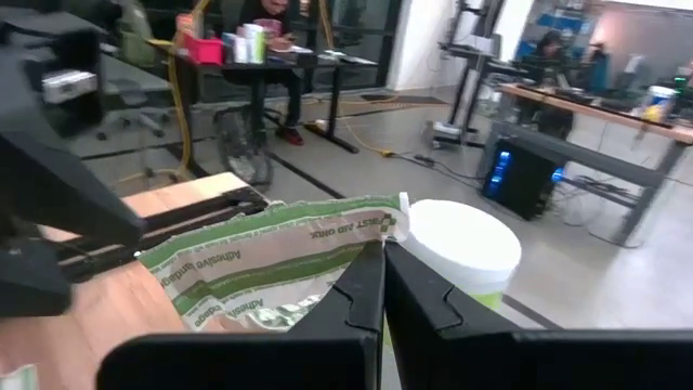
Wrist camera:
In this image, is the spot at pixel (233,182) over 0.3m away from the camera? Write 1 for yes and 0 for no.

1

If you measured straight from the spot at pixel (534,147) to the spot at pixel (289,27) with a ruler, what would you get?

It's about 2.26m.

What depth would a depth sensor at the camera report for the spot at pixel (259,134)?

2.25m from the camera.

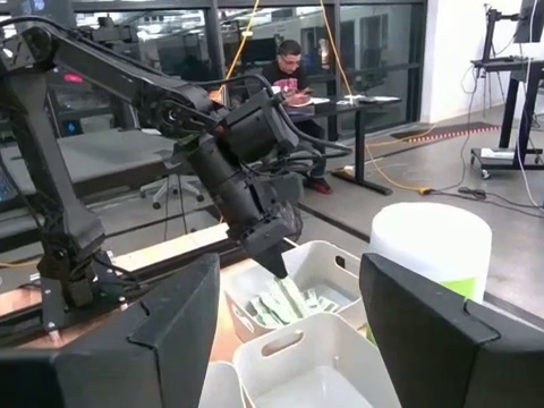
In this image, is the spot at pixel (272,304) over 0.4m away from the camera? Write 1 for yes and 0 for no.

1

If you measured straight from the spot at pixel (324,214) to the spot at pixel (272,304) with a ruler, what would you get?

It's about 2.36m.

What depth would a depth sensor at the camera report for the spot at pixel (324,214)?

2.87m from the camera.

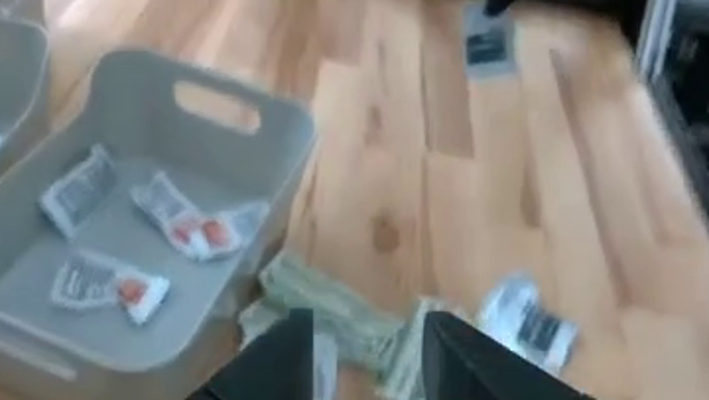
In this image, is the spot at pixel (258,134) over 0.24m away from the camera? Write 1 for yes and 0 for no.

1

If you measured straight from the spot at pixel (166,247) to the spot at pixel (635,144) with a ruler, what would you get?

It's about 0.41m.

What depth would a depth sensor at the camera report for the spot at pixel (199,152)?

0.41m from the camera.

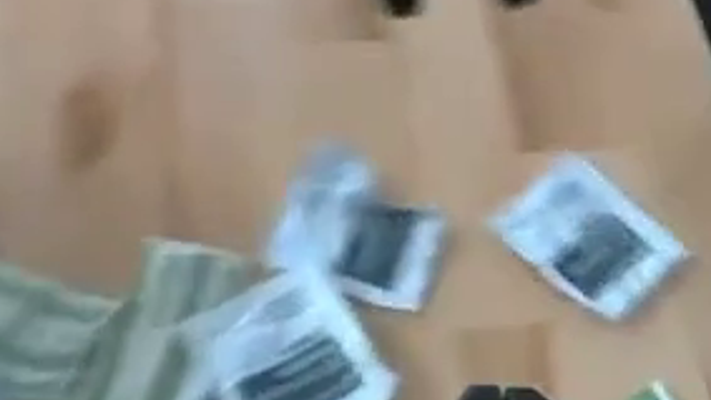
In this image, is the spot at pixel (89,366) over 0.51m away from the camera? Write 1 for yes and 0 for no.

0

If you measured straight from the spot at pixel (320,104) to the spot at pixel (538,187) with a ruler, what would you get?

It's about 0.09m.

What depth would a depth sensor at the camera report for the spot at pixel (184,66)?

0.32m from the camera.

